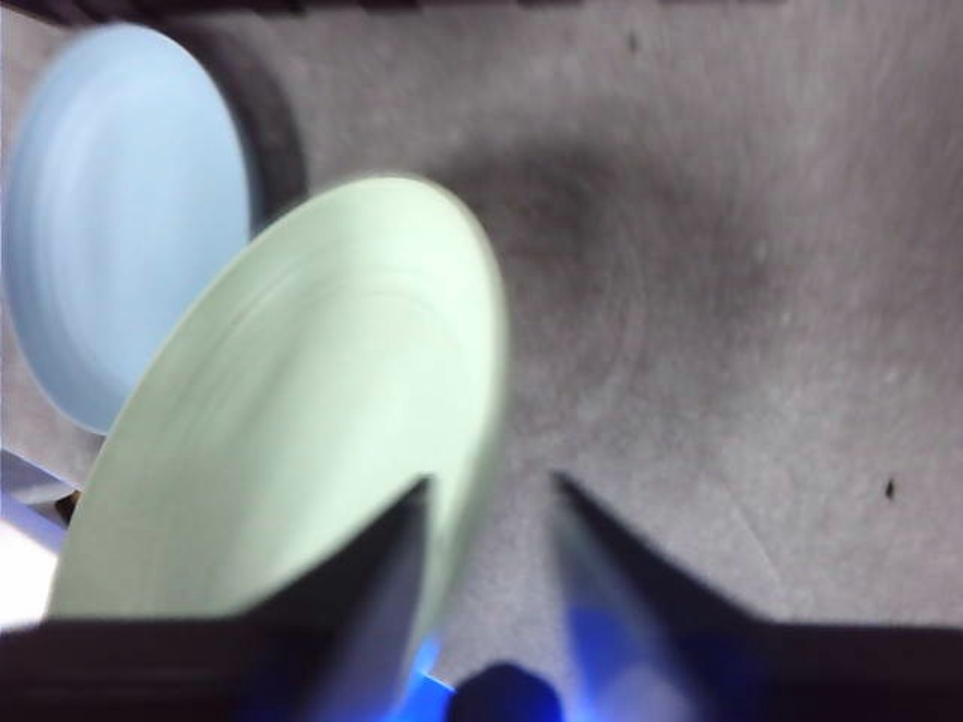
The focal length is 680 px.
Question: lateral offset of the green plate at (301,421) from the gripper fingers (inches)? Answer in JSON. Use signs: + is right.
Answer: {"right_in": -2.5}

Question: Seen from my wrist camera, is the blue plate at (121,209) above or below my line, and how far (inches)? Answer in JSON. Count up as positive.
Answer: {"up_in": 0.5}

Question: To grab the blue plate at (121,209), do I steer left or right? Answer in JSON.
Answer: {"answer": "left"}

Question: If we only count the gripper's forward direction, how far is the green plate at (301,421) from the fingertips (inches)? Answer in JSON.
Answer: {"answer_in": 3.9}

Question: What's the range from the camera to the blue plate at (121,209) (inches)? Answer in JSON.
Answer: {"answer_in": 14.6}

